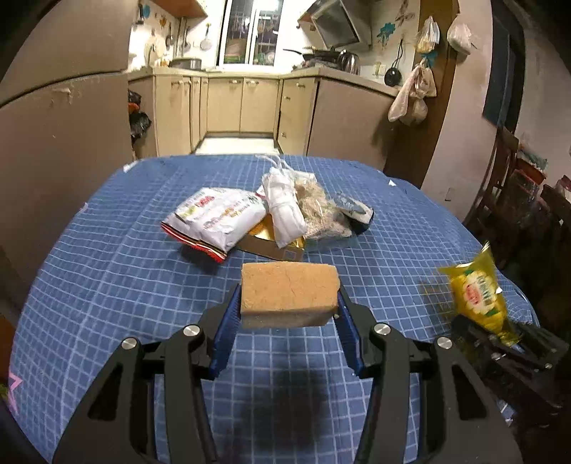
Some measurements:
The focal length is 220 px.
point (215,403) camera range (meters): 0.105
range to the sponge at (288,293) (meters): 0.099
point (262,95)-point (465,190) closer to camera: point (465,190)
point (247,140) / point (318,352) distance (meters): 2.450
